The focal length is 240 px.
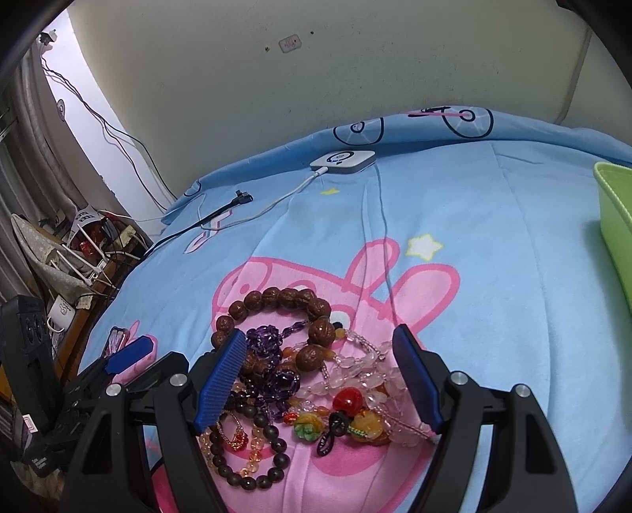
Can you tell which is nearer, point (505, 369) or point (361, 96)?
point (505, 369)

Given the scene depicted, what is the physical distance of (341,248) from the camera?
0.207 meters

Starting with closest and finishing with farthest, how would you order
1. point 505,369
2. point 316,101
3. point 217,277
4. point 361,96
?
1. point 505,369
2. point 217,277
3. point 361,96
4. point 316,101

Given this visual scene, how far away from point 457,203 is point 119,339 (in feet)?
1.504

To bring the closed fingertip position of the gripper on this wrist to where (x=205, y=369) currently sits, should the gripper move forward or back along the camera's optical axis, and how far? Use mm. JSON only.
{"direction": "back", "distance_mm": 49}

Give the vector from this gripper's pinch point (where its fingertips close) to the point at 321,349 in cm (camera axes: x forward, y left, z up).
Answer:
(0.8, -0.1, -1.1)

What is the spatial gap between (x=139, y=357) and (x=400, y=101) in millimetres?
440

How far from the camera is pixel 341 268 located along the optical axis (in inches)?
7.53

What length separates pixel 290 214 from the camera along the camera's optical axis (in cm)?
28.4

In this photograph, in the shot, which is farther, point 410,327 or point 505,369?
point 410,327

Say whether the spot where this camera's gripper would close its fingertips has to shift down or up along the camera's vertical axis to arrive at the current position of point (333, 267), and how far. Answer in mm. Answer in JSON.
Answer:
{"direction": "up", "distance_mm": 38}

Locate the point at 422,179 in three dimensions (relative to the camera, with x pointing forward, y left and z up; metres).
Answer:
(0.228, -0.112, 0.096)

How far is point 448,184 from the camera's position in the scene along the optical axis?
0.207 metres

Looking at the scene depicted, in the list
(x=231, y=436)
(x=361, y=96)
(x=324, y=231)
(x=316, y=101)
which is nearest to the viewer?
(x=231, y=436)

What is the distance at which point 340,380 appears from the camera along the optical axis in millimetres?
125

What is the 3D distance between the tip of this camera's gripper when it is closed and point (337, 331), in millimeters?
26

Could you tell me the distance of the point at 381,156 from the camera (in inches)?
11.74

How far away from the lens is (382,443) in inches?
3.78

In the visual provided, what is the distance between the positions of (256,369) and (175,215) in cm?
58.1

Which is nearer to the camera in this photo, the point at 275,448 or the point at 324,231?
the point at 275,448

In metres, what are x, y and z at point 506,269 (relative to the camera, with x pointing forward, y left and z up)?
(0.127, -0.127, 0.000)

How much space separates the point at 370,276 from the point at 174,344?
203 millimetres

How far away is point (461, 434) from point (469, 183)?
229 millimetres

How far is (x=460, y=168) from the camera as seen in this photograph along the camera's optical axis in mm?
215

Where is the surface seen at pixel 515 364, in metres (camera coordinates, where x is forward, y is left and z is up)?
(0.089, -0.105, -0.050)

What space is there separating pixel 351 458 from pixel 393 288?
11.0 cm

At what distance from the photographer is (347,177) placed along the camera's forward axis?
0.294 metres
